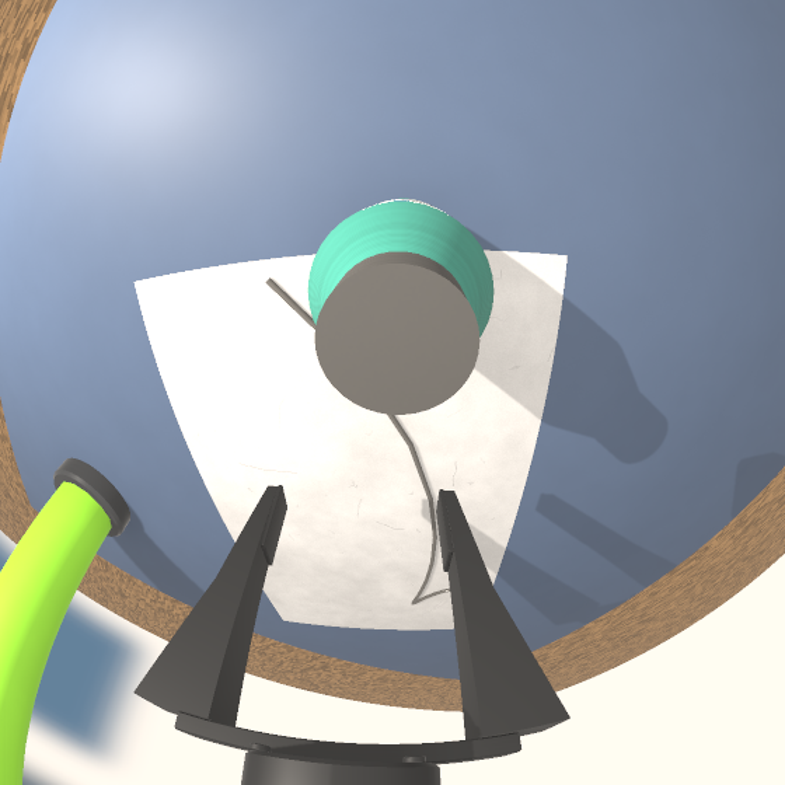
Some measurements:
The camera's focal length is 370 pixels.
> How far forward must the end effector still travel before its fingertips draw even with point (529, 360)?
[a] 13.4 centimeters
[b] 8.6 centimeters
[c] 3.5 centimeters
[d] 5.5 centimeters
[d]
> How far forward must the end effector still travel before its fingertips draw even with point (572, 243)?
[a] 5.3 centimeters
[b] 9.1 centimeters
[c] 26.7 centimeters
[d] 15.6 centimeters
[a]
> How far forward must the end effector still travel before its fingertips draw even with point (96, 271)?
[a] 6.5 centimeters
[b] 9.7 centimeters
[a]
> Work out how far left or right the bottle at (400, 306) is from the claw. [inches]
right: 0.6 inches
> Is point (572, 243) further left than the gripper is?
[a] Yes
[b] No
[b]
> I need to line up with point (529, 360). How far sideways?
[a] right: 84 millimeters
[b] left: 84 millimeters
[a]
